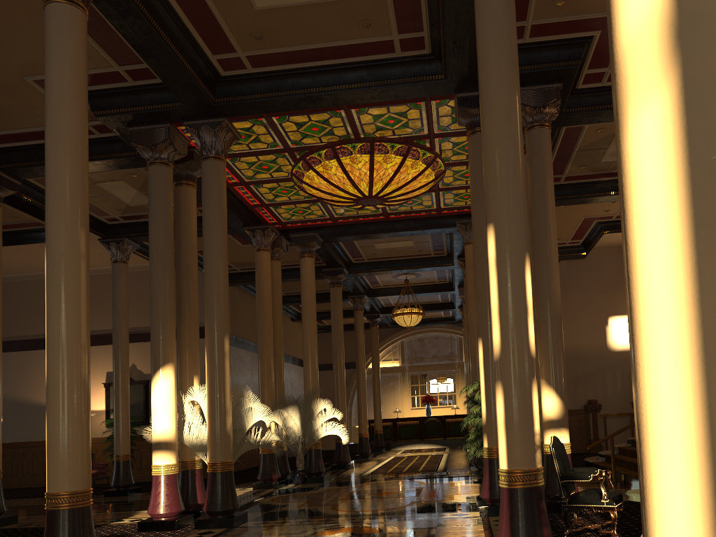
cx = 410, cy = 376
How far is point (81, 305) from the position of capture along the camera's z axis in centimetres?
543

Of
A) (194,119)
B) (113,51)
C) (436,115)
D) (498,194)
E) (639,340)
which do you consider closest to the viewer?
(639,340)

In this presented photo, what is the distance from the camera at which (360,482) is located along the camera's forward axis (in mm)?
13534

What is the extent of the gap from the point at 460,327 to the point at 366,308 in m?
7.07

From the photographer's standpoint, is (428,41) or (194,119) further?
(194,119)

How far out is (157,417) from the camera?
28.7ft

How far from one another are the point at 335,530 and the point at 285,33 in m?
6.25

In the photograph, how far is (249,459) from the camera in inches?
810

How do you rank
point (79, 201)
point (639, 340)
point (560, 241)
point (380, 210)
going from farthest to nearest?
point (560, 241) > point (380, 210) > point (79, 201) > point (639, 340)

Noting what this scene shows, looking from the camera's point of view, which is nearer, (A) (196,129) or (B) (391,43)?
(B) (391,43)

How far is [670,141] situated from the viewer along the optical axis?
3.13 ft

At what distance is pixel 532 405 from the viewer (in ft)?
16.2

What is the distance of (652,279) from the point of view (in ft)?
3.23

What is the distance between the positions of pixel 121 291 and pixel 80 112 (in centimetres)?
920

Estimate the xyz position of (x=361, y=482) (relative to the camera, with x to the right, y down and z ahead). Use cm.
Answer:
(-95, 236, 1351)

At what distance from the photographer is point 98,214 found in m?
13.3

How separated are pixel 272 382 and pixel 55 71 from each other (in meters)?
8.66

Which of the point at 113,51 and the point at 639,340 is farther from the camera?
the point at 113,51

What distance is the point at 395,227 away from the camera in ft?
48.4

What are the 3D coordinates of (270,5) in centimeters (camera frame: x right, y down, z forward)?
(-162, -426, 699)

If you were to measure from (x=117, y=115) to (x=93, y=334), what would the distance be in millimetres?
10770

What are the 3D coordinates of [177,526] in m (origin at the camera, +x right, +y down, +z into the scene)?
(-3.18, 2.10, 8.53)

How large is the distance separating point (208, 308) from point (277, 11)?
390 centimetres
